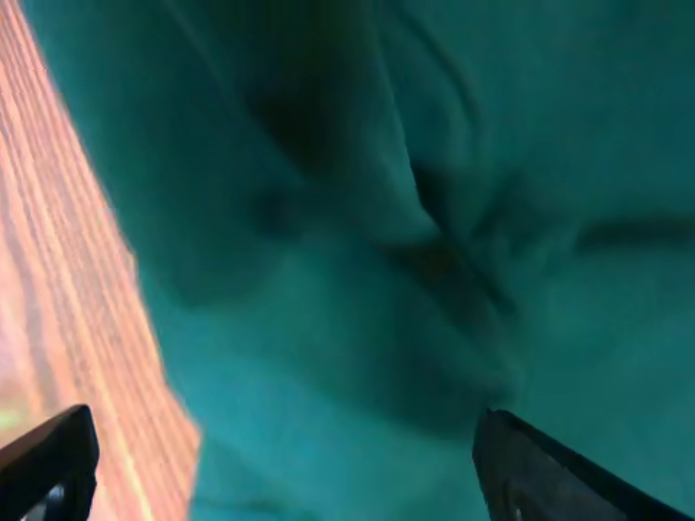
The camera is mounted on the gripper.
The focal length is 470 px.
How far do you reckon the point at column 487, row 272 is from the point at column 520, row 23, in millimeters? I'd say 92 mm.
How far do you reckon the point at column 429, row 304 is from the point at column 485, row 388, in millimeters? I'd say 33 mm.
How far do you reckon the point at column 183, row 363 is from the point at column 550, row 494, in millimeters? I'd say 166 mm.
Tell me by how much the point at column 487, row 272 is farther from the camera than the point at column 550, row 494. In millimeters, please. 92 mm, approximately.
